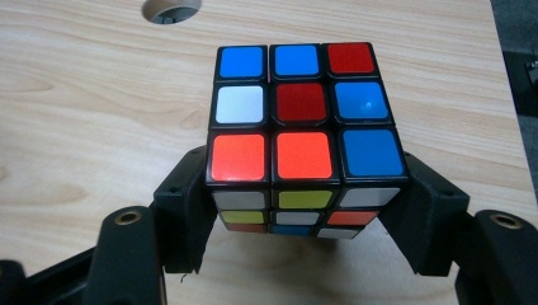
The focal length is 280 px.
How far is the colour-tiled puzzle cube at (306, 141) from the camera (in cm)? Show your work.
Real span ≈ 4.9 cm
Endpoints: (208, 144), (397, 139)
Span in the image = √((397 - 208)² + (144 - 139)²) = 189 px
Distance = focal length × real span / span in the image = 280 × 4.9 / 189 = 7.3 cm
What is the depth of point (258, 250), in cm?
12.8
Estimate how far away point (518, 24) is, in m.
1.164
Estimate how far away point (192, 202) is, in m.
0.068
